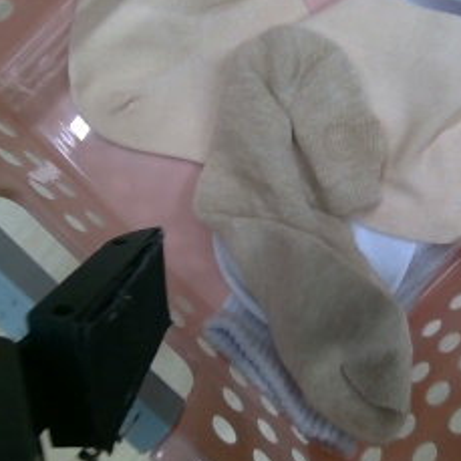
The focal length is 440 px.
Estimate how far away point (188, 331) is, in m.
0.15
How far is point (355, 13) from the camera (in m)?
0.16
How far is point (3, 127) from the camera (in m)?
0.15
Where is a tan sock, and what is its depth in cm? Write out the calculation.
Pixel: (290, 176)
Opposite edges: (272, 30), (319, 411)
Apparent span = sqrt((319 - 272)**2 + (411 - 30)**2) = 384 px
Real span ~ 13.1 cm
Distance = focal length * real span / apparent span = 440 * 13.1 / 384 = 15.0 cm
